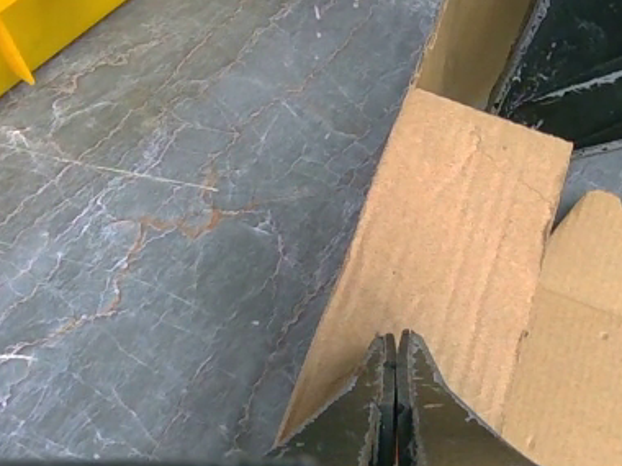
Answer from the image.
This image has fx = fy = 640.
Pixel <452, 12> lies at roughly 22 centimeters from the camera.
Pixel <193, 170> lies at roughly 27 centimeters from the camera.
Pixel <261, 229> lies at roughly 26 centimeters from the camera.
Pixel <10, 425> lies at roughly 22 centimeters from the camera.
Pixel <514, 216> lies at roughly 17 centimeters from the camera.
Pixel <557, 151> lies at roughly 17 centimeters from the camera.
